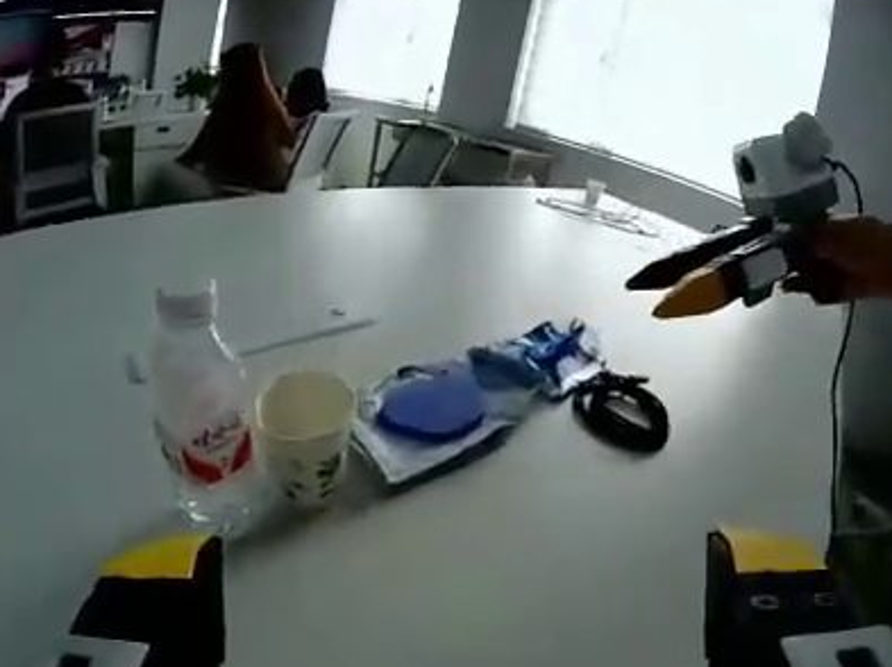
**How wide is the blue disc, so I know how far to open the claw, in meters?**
roughly 0.099 meters

